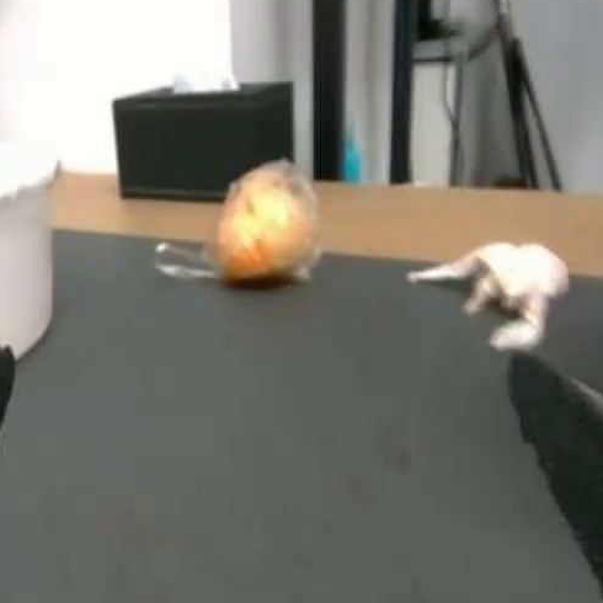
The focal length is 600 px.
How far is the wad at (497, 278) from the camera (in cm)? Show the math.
Real size ≈ 6.8 cm
Opposite edges: (470, 313), (527, 242)
Size in the image = √((527 − 470)² + (313 − 242)²) = 91 px
Depth = focal length × real size ÷ size in the image = 600 × 6.8 ÷ 91 = 44.8 cm
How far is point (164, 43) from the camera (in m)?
0.839
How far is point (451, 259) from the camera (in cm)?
50.5
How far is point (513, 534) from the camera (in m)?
0.252
